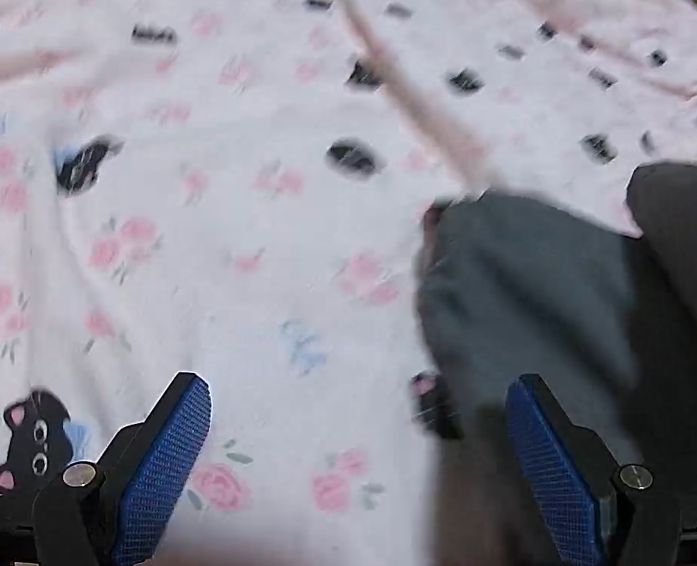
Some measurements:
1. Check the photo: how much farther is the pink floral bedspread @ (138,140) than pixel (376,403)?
0.039 m
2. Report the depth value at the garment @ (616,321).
0.142 m
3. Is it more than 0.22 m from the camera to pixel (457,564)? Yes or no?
no
